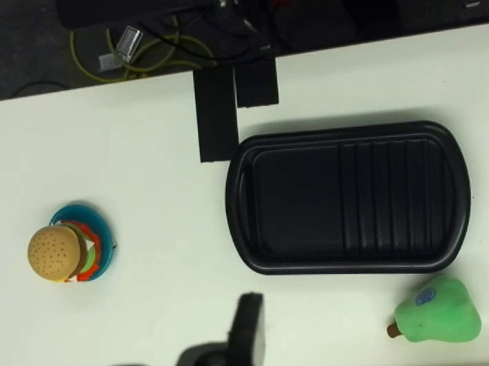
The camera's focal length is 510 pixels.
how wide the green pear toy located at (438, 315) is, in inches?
Somewhere near 3.1 in.
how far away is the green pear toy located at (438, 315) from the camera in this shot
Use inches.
It's roughly 19.6 in from the lens.
